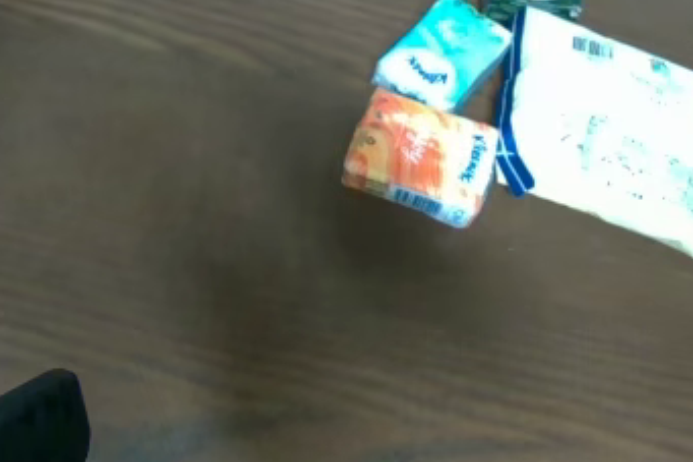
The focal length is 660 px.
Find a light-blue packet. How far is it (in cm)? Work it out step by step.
Location: (437, 64)
Edge pixels: (413, 31), (473, 88)
Apparent size = √((473 - 413)² + (88 - 31)²) = 83 px
True size ≈ 4.8 cm
Depth = focal length × true size / apparent size = 660 × 4.8 / 83 = 38.2 cm
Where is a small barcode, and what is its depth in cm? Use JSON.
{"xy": [590, 45], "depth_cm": 38.4}
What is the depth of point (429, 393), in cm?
31.9
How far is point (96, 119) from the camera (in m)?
0.350
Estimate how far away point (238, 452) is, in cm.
29.1
